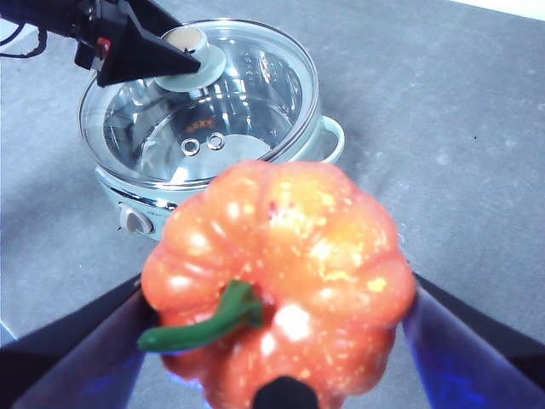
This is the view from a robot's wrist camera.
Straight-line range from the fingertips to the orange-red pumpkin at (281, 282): 4 centimetres.
